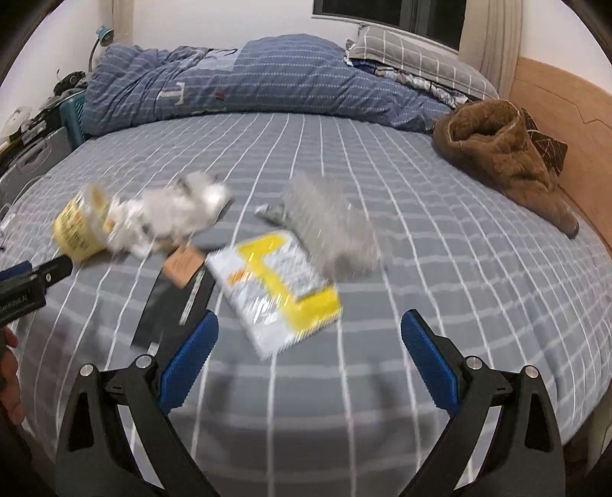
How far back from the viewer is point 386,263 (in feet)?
0.755

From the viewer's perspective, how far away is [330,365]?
0.153 meters

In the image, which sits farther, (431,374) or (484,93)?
(484,93)

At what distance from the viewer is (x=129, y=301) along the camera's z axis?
0.171m

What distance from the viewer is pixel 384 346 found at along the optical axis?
0.165 meters

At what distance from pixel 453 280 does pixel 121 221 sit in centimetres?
36.2

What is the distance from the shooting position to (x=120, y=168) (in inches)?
14.86

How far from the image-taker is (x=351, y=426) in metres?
0.117

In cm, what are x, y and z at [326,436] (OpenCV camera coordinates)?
(0.9, 11.6, 11.2)

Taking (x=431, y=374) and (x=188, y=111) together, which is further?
(x=188, y=111)

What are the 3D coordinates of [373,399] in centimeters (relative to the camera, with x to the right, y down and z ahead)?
(4.2, 10.2, 13.3)

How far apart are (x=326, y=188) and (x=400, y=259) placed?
0.364ft

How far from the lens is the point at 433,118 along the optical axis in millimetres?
661

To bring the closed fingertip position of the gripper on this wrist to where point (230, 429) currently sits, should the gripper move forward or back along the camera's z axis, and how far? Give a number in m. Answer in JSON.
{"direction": "back", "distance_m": 0.020}

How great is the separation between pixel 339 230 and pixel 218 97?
28.82 inches

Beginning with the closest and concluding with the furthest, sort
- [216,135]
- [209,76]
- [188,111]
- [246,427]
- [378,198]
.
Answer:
[246,427], [378,198], [216,135], [209,76], [188,111]

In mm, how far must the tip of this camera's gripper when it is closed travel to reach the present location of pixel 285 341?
49

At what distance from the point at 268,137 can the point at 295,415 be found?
54.7cm

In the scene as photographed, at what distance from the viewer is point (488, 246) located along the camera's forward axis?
0.871ft

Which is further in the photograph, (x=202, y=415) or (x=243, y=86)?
(x=243, y=86)

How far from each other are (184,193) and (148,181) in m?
0.177

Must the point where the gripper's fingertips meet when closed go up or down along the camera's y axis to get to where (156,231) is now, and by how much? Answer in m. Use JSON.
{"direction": "up", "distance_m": 0.055}

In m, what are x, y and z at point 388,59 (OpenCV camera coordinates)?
(0.278, -0.686, 0.609)

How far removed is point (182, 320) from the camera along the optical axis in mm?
165

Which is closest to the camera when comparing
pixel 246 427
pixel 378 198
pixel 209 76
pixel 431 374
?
pixel 431 374

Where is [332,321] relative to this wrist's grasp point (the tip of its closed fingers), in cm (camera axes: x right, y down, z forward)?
(1.5, 2.1, 5.1)

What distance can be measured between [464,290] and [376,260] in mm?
106
